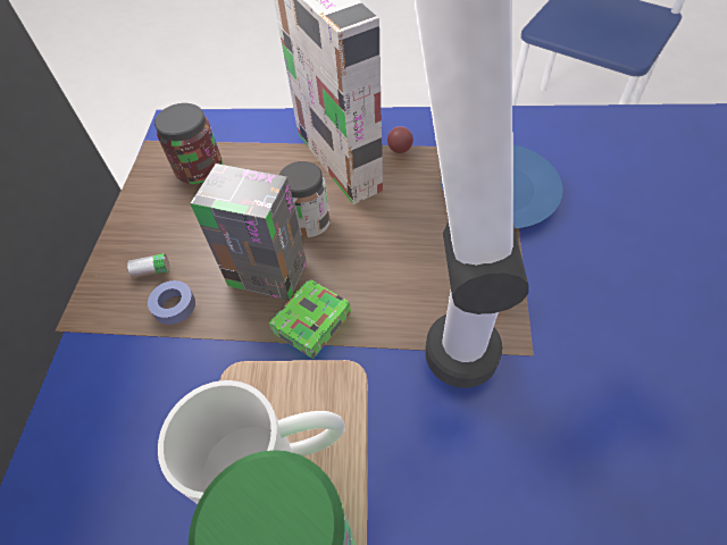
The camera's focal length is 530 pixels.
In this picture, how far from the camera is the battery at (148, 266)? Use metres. I'd estimate 0.735 m.
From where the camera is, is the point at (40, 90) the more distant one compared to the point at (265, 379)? yes
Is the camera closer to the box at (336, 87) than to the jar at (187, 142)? yes
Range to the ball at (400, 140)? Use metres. Looks like 0.844 m.
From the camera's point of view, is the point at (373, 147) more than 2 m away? no
